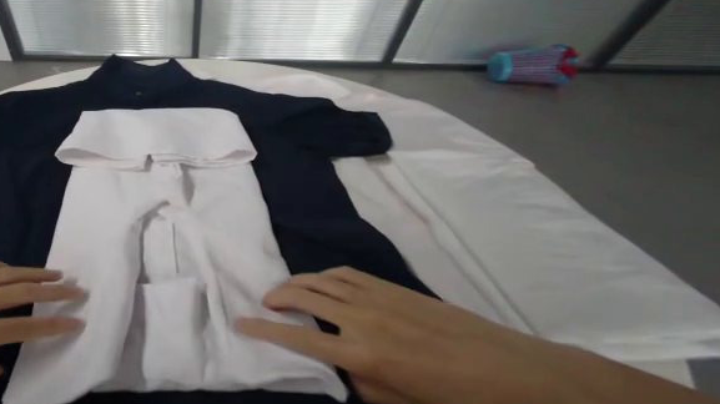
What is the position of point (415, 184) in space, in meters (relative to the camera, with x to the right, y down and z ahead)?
(0.053, -0.027, 0.486)

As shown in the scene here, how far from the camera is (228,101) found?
21.91 inches

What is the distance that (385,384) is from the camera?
30.0 centimetres

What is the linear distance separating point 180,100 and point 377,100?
29.6cm

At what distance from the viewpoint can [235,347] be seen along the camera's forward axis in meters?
0.30

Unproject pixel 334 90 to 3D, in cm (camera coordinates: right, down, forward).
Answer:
(-2.1, -22.1, 63.7)

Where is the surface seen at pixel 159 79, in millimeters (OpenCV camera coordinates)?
(-280, -242, 546)

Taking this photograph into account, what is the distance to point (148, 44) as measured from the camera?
452.3cm

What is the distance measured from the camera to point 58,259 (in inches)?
12.12

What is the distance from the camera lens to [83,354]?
24.7 cm

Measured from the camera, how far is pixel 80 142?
38.4 centimetres

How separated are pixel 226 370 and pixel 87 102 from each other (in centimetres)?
45.1

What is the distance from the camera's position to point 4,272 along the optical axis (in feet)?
0.78

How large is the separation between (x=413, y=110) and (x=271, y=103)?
0.20m

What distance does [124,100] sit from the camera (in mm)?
494

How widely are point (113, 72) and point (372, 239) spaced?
484 millimetres
